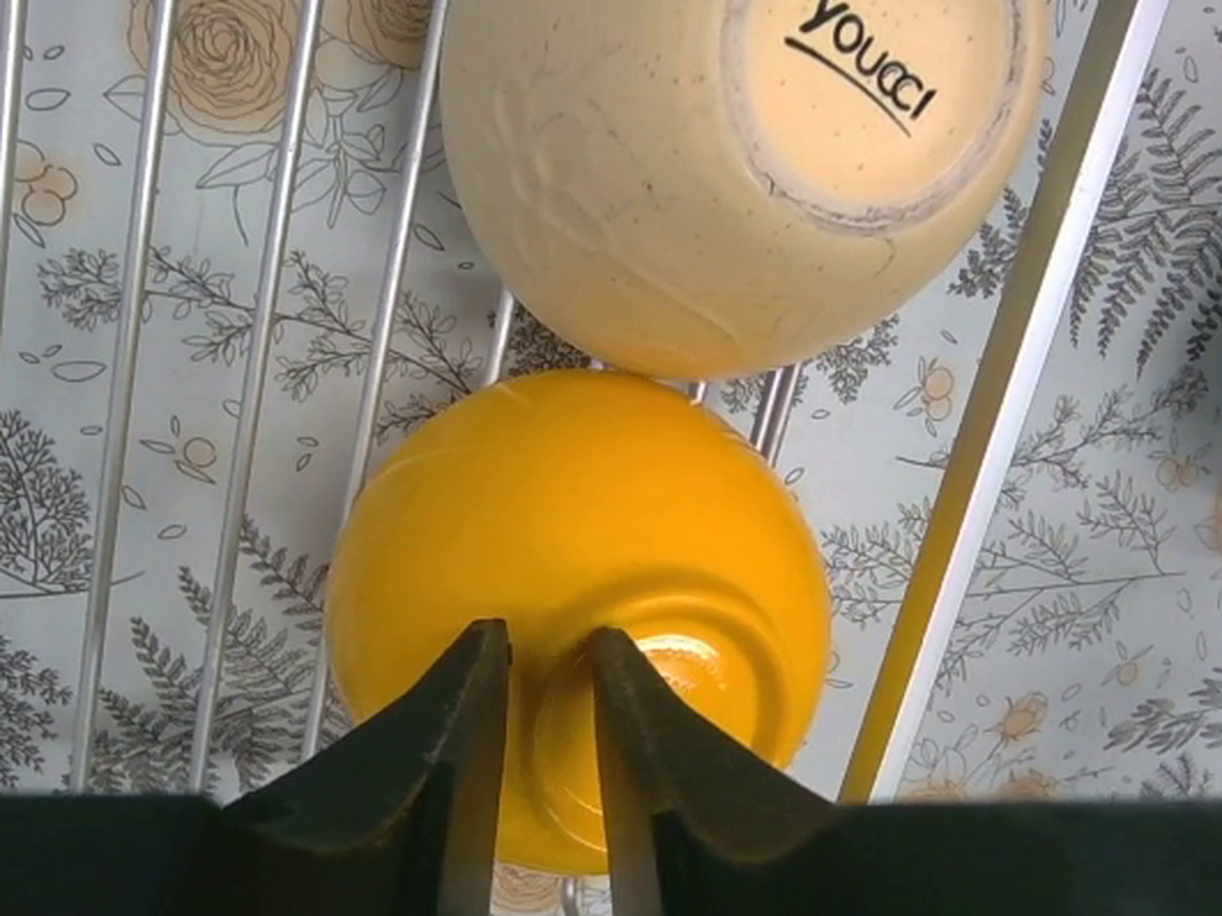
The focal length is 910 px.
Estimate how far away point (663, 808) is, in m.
0.077
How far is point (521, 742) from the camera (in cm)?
15.5
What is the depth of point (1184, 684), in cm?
34.3
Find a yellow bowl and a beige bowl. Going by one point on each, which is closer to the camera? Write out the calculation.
Yellow bowl: at (569, 505), depth ≈ 15.9 cm
Beige bowl: at (714, 173), depth ≈ 13.1 cm
Comparison: 13.1 < 15.9
Closer: beige bowl
